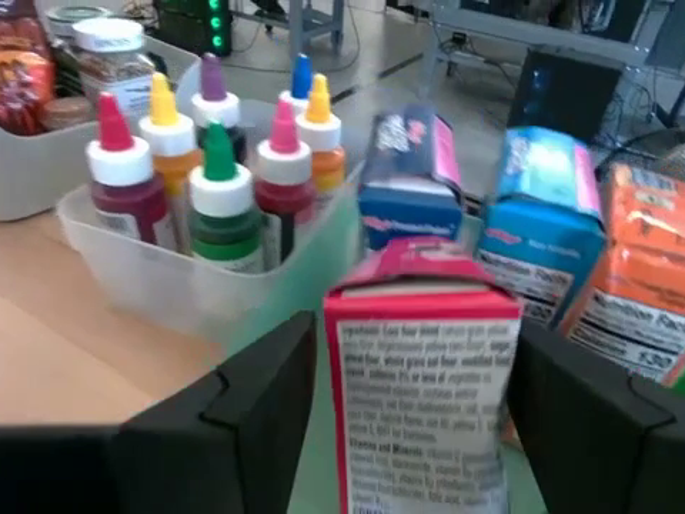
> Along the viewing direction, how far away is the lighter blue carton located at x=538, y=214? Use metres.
0.162 metres
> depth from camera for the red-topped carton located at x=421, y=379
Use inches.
3.5 inches
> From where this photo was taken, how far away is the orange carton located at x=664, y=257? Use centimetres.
14.7 centimetres
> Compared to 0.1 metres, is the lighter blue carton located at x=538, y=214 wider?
no
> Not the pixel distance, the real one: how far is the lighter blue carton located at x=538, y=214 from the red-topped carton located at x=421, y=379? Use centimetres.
9.5 centimetres
